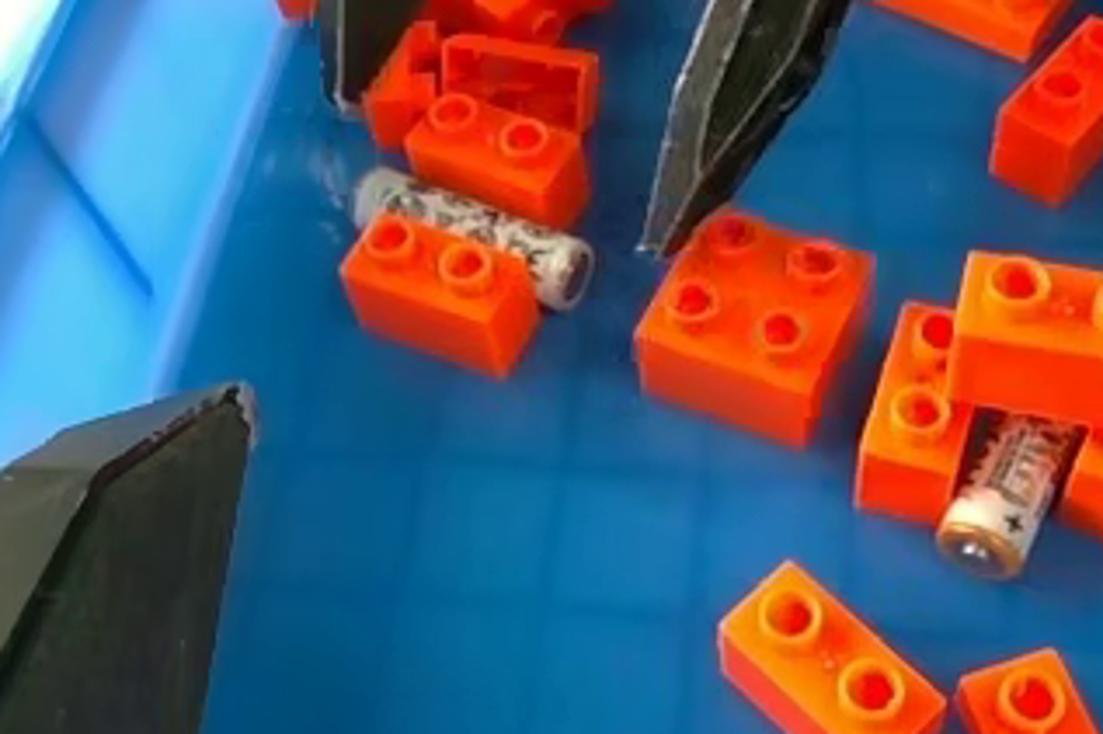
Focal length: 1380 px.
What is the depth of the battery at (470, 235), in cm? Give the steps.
Real size ≈ 4.6 cm
Edge pixels: (357, 190), (587, 282)
Size in the image = √((587 - 357)² + (282 - 190)²) = 248 px
Depth = focal length × real size / size in the image = 1380 × 4.6 / 248 = 25.6 cm
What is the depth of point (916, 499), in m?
0.210
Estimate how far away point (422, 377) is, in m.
0.240
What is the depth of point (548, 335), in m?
0.241
